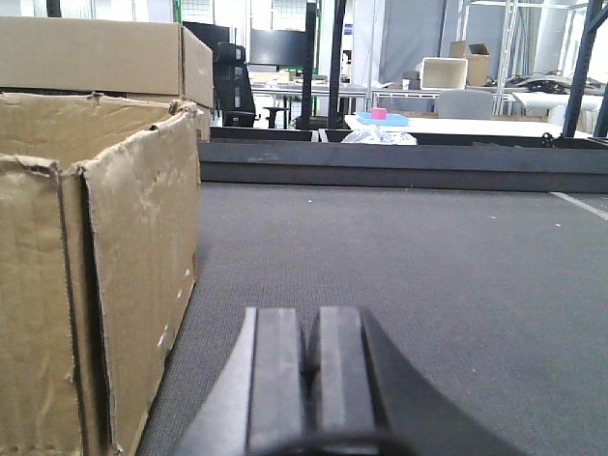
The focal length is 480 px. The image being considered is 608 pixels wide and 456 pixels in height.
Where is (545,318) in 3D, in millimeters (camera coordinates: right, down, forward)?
(234, 88, 468)

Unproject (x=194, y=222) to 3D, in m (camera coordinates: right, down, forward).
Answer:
(-0.106, -0.005, 0.464)

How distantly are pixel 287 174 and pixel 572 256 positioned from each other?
1.604ft

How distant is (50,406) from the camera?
0.213m

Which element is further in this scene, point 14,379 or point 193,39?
point 193,39

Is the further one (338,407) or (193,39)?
(193,39)

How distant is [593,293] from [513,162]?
1.416 feet

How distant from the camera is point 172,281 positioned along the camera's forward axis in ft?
1.203

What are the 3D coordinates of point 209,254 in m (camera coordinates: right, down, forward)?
(-0.115, 0.032, 0.583)

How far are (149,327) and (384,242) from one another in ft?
1.317

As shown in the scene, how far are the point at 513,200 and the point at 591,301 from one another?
37.6 cm

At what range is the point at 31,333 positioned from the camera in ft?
0.653

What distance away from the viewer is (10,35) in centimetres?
83.7

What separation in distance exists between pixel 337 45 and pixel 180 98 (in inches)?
46.04

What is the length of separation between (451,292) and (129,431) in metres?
0.357

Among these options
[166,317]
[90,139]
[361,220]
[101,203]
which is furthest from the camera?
[361,220]

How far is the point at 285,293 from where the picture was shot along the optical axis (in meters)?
0.495

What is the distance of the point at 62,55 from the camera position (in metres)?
0.849

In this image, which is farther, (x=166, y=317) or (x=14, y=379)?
(x=166, y=317)

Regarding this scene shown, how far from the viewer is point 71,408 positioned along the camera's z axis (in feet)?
0.698

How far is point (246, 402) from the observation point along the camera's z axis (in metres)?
0.080

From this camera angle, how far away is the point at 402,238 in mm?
659

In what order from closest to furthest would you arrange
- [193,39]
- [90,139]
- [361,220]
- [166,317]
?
[166,317]
[90,139]
[361,220]
[193,39]
